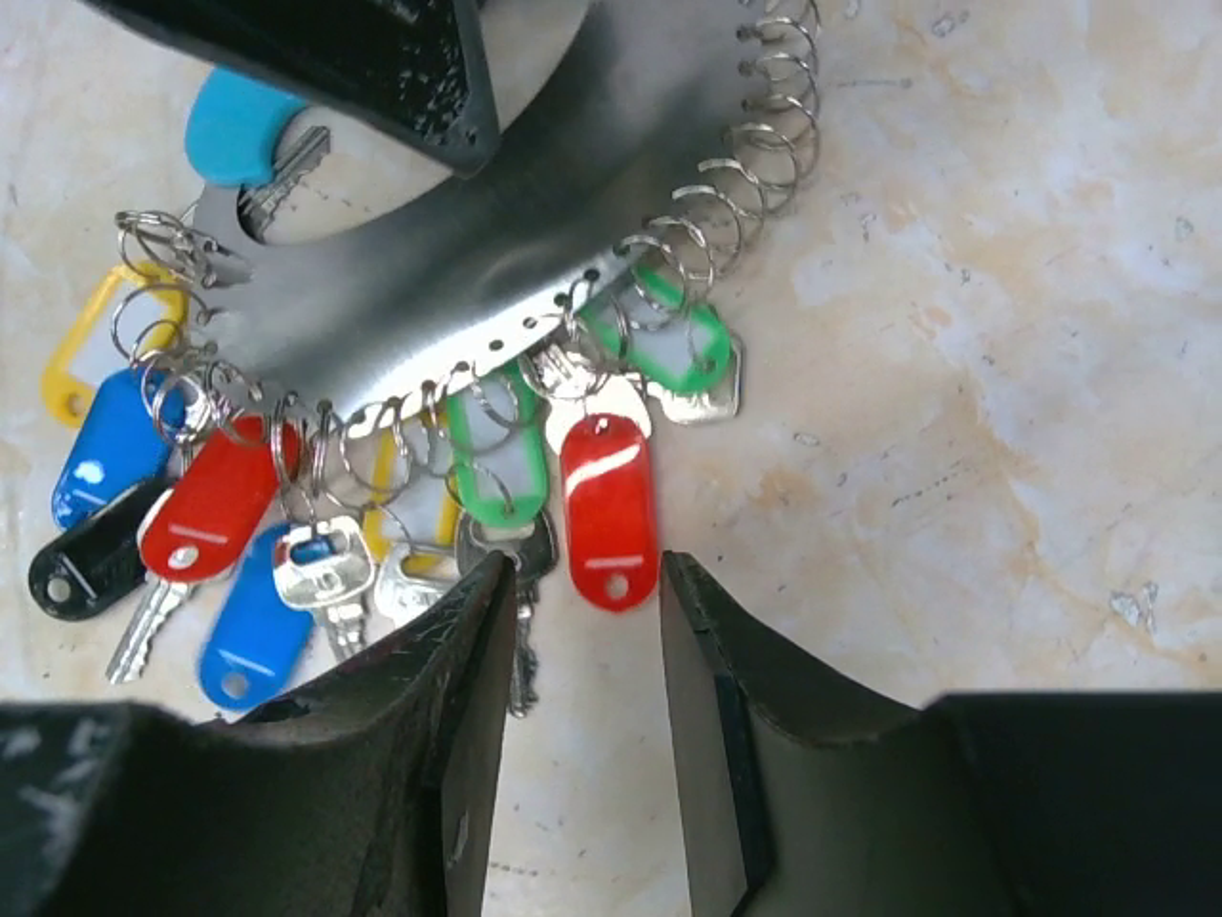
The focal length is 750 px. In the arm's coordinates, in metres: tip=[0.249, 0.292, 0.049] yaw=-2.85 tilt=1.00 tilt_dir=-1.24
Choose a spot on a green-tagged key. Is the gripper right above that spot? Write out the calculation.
Green-tagged key: at (499, 457)
Where the gripper would land: (600, 565)
Error right in the picture ≈ -0.026 m
Error up in the picture ≈ 0.027 m
Picture right, in the arm's axes = (cos(yaw), sin(yaw)) = (cos(-2.85), sin(-2.85)) = (-0.958, -0.287)
Picture up, in the arm's axes = (-sin(yaw), cos(yaw)) = (0.287, -0.958)
Move = error right · picture right + error up · picture up = -0.026 · (-0.958, -0.287) + 0.027 · (0.287, -0.958) = (0.033, -0.018) m
New position = tip + move = (0.249, 0.292) + (0.033, -0.018) = (0.282, 0.274) m
Distance to move = √(0.033² + (-0.018)²) = 0.038 m
Lined up (within 0.02 m)? 0.038 ≥ 0.02, so no
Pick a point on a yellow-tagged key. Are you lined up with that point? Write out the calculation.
Yellow-tagged key: at (86, 358)
Where the gripper would land: (600, 565)
Error right in the picture ≈ -0.141 m
Error up in the picture ≈ 0.054 m
Picture right, in the arm's axes = (cos(yaw), sin(yaw)) = (cos(-2.85), sin(-2.85)) = (-0.958, -0.287)
Picture up, in the arm's axes = (-sin(yaw), cos(yaw)) = (0.287, -0.958)
Move = error right · picture right + error up · picture up = -0.141 · (-0.958, -0.287) + 0.054 · (0.287, -0.958) = (0.151, -0.011) m
New position = tip + move = (0.249, 0.292) + (0.151, -0.011) = (0.400, 0.281) m
Distance to move = √(0.151² + (-0.011)²) = 0.151 m
Lined up (within 0.02 m)? 0.151 ≥ 0.02, so no
